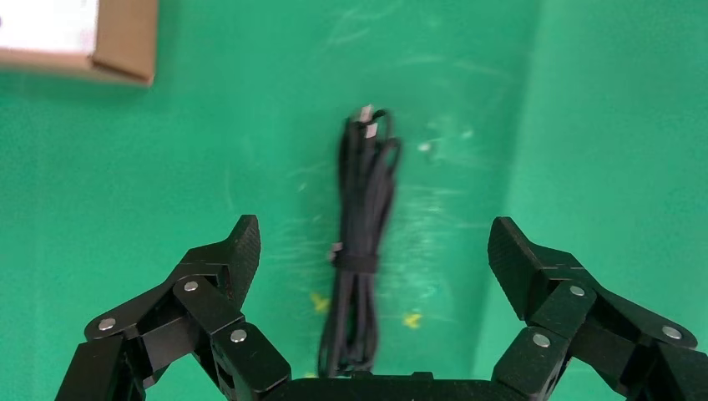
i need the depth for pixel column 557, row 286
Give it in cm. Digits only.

11.1

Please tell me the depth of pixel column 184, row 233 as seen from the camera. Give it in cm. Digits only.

26.3

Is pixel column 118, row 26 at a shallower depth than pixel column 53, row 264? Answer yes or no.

yes

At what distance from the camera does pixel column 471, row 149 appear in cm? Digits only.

24.1

